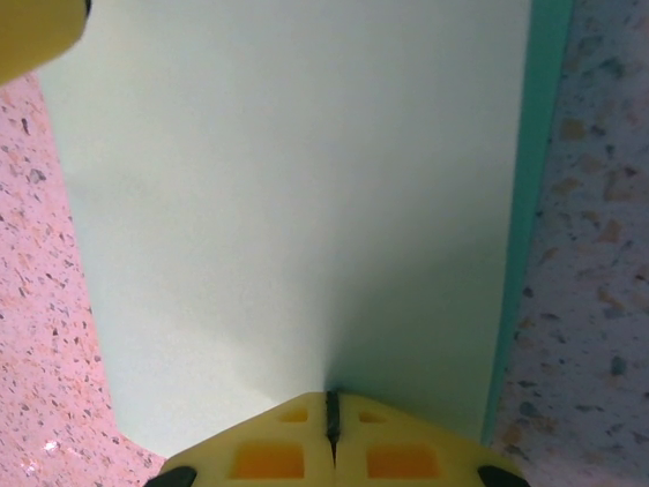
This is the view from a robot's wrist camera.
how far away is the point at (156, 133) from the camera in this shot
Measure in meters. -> ~0.088 m
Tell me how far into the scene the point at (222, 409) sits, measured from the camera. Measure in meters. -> ~0.109 m
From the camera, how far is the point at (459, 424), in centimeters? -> ~8.0 cm
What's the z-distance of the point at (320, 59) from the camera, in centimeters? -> ~6.9 cm
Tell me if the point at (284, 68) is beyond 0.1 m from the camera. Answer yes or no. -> No
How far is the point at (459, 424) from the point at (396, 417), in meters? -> ~0.012 m
